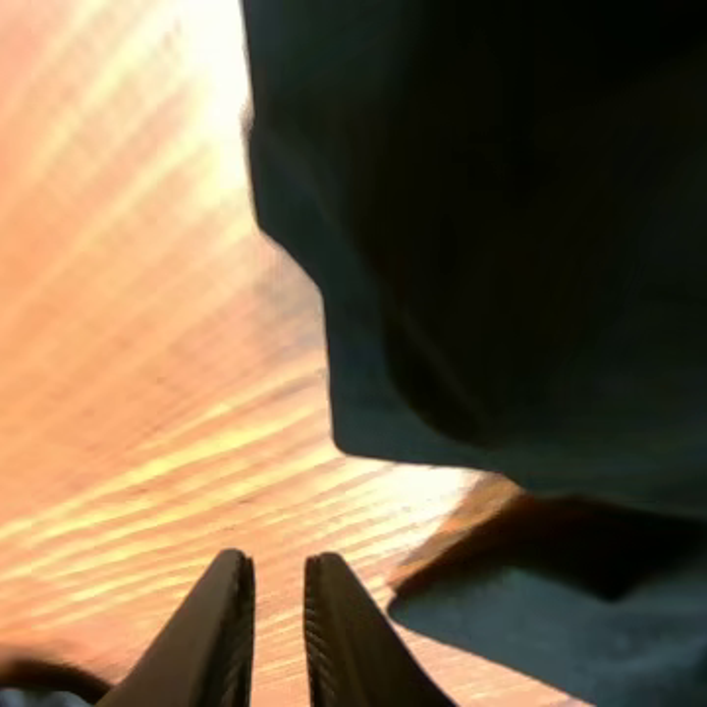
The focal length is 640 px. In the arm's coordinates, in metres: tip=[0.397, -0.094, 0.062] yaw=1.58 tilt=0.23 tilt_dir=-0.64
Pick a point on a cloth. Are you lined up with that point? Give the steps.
Cloth: pixel (582, 187)
Where the gripper would land: (318, 337)
Error right in the image ≈ 0.046 m
Error up in the image ≈ 0.043 m
Image right, in the arm's axes = (cos(yaw), sin(yaw)) = (cos(1.58), sin(1.58)) = (-0.009, 1.000)
Image up, in the arm's axes = (-sin(yaw), cos(yaw)) = (-1.000, -0.009)
Move = error right * image right + error up * image up = 0.046 * (-0.009, 1.000) + 0.043 * (-1.000, -0.009) = (-0.043, 0.046) m
Goal = tip + move = (0.397, -0.094) + (-0.043, 0.046) = (0.354, -0.048) m
Length of the move = sqrt((-0.043)^2 + 0.046^2) = 0.063 m
Lined up (within 0.02 m)? 0.063 >= 0.02, so no
